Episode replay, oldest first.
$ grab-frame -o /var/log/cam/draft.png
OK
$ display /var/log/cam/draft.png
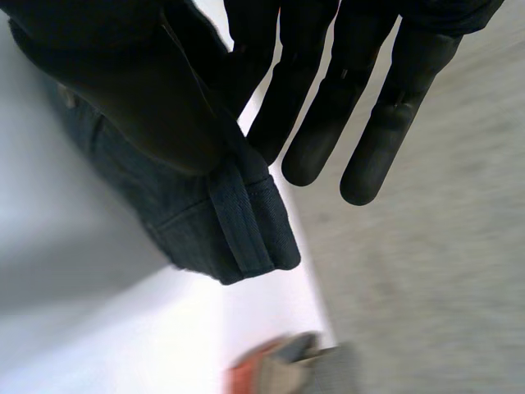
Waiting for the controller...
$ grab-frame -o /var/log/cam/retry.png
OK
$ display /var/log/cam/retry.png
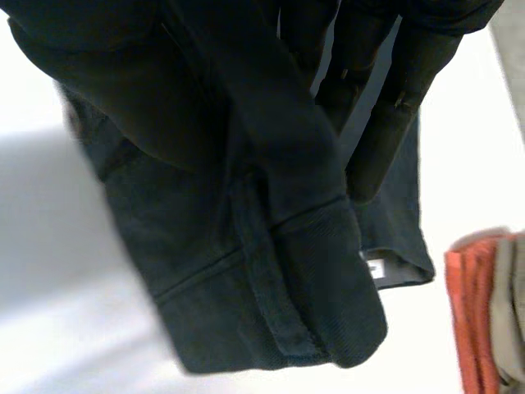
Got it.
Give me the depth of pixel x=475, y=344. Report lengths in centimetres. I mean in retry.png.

32.6

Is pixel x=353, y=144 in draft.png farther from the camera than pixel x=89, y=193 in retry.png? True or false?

True.

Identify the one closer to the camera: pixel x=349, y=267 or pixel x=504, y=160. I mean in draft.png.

pixel x=504, y=160

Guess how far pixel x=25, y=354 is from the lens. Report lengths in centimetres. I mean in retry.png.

16.1

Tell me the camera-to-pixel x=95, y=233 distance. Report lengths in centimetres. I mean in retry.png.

18.0

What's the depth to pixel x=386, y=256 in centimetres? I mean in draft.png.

69.8

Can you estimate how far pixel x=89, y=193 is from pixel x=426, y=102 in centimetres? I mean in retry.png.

39.0

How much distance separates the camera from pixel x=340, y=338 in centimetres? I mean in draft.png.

74.9

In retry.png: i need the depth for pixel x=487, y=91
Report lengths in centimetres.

52.5

